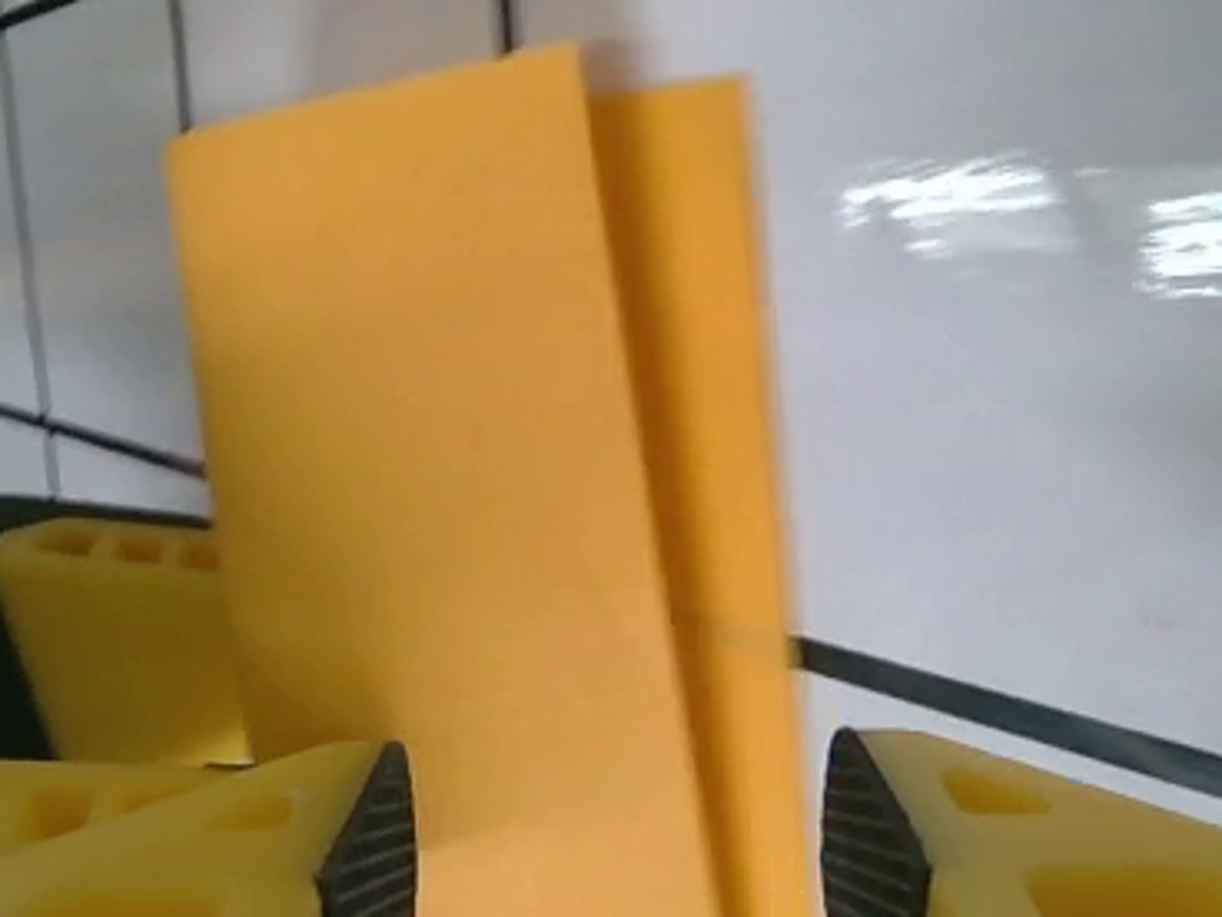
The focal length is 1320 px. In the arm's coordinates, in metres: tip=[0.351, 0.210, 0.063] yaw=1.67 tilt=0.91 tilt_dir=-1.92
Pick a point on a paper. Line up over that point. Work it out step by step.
Paper: at (476, 443)
Going straight down, the gripper lands at: (1021, 627)
Error right in the image ≈ -0.067 m
Error up in the image ≈ 0.011 m
Image right, in the arm's axes = (cos(yaw), sin(yaw)) = (cos(1.67), sin(1.67)) = (-0.099, 0.995)
Image up, in the arm's axes = (-sin(yaw), cos(yaw)) = (-0.995, -0.099)
Move = error right × image right + error up × image up = -0.067 × (-0.099, 0.995) + 0.011 × (-0.995, -0.099) = (-0.004, -0.068) m
Goal = tip + move = (0.351, 0.210) + (-0.004, -0.068) = (0.347, 0.142) m
Distance to move = √((-0.004)² + (-0.068)²) = 0.068 m
Lined up before moving (within 0.02 m)? 0.068 ≥ 0.02, so no
